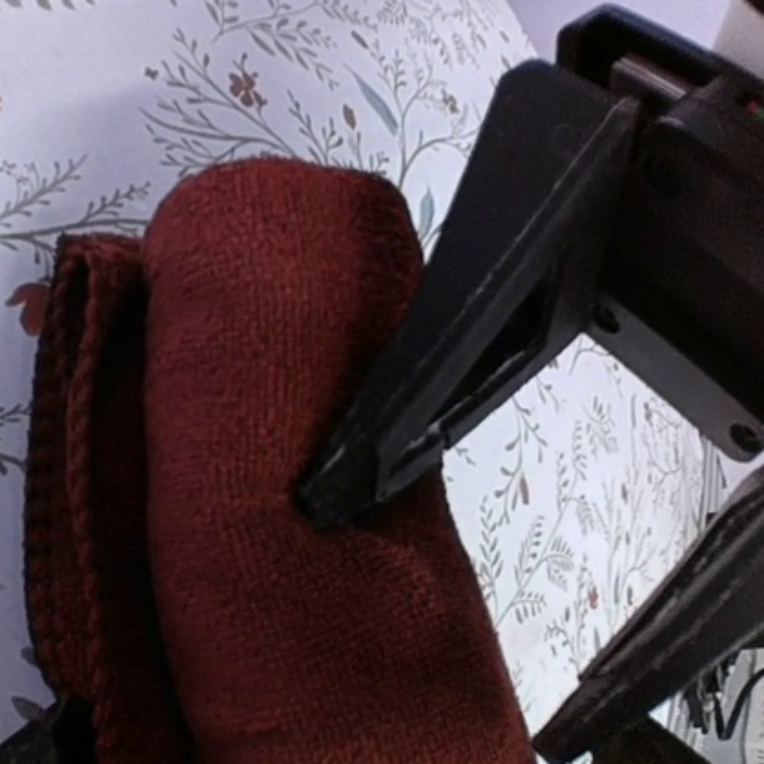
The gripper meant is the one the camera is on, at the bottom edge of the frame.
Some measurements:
fingertip-to-towel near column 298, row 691 distance = 1 in
